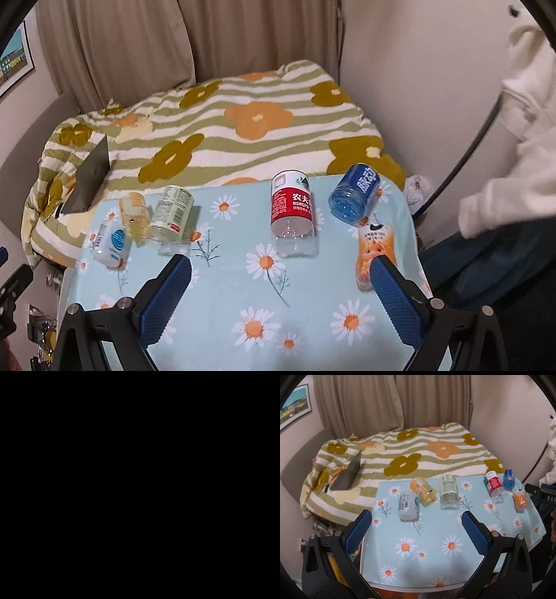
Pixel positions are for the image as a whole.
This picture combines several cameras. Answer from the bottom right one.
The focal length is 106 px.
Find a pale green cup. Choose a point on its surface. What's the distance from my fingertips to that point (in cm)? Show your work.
Where the fingertips would meet: at (417, 508), depth ≈ 13.1 cm
Pale green cup: at (448, 492), depth ≈ 31.1 cm
Ahead = object depth − fingertip depth = 31.1 − 13.1 = 18.0 cm
Right of the fingertips ≈ 9.6 cm
Down from the fingertips ≈ 0.1 cm
Straight-line distance = √(ahead² + right² + down²) = √(18.0² + 9.6² + 0.1²) = 20.4 cm
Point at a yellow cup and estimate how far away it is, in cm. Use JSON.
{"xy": [423, 491], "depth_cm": 32.7}
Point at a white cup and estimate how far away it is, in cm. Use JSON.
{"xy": [407, 505], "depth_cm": 29.2}
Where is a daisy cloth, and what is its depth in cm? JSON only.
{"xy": [435, 547], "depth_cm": 25.4}
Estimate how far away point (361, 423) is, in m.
1.237
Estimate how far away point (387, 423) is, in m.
1.240
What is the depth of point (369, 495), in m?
0.636
